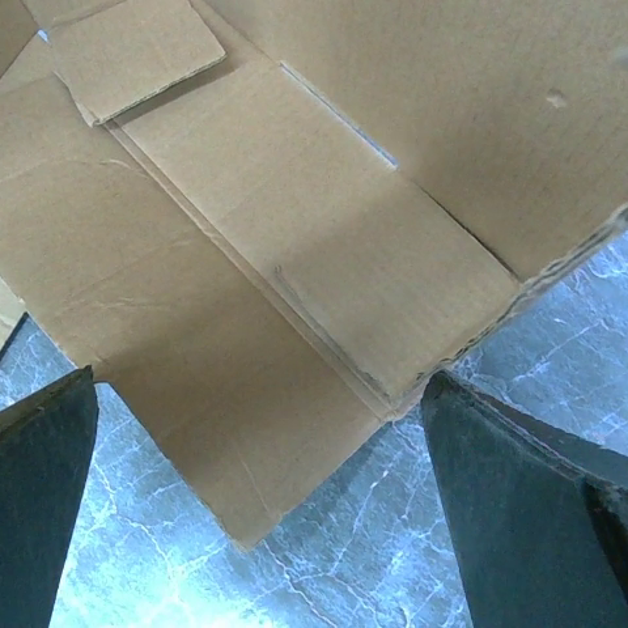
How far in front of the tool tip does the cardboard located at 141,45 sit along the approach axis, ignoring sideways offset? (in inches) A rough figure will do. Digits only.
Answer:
4
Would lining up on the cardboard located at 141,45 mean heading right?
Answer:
nope
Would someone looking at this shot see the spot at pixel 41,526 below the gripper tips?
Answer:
yep
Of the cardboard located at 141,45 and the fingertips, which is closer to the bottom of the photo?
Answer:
the fingertips
